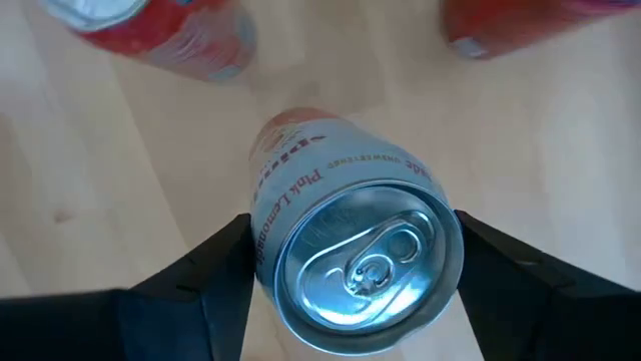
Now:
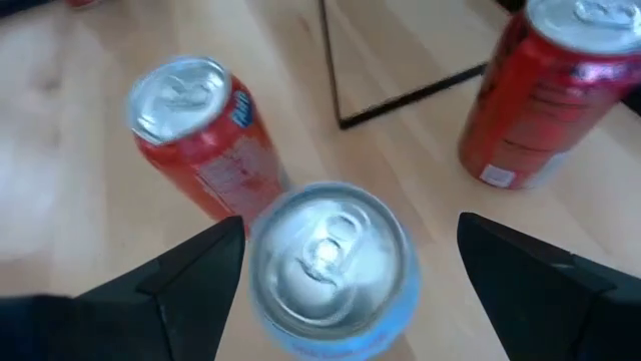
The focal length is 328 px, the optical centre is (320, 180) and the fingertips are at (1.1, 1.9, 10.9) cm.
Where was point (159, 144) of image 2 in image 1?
[98, 30]
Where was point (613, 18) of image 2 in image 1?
out of view
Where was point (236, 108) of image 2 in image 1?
out of view
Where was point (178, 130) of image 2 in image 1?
[115, 13]
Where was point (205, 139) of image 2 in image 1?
[149, 27]
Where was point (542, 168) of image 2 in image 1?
[511, 53]
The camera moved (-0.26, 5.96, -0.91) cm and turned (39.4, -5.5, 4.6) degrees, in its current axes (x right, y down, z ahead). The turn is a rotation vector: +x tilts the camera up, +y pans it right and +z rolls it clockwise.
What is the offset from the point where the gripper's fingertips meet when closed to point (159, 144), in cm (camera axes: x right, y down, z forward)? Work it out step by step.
Match in image 1: (98, 30)
Lens distortion: small
With the camera's turn undone = (98, 30) rotated by (-39.4, 5.5, -4.6) degrees = (148, 284)
Disparity in y = 284 - 144 = 140 px
Pixels from centre = 284 - 180 = 104 px
Depth = (focal length · move down - pixels from centre · move ahead) / disparity = (328 · 5.96 - 104 · (-0.91)) / 140 = (1954.88 - (-94.64)) / 140 = 2049.52 / 140 = 14.6 cm
Right of the camera = (x - centre x) · depth / focal length = (159 - 320) · 14.6 / 328 = -7.2 cm
Down from the camera = (y - centre y) · depth / focal length = (144 - 180) · 14.6 / 328 = -1.6 cm
From the fingertips = (right, down, depth) - fingertips = (-7.2, -1.6, 14.6) - (1.1, 1.9, 10.9) = (-8.3, -3.5, 3.7) cm
Between the fingers? no
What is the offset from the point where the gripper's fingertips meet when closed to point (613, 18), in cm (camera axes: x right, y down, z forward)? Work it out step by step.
Match in image 1: out of view, so can't triangulate
Estimated depth ≈ 14.2 cm
Right of the camera = (x - centre x) · depth / focal length = (613 - 320) · 14.2 / 328 = 12.7 cm
Down from the camera = (y - centre y) · depth / focal length = (18 - 180) · 14.2 / 328 = -7.0 cm
From the fingertips = (right, down, depth) - fingertips = (12.7, -7.0, 14.2) - (1.1, 1.9, 10.9) = (11.6, -8.9, 3.3) cm
Between the fingers? no
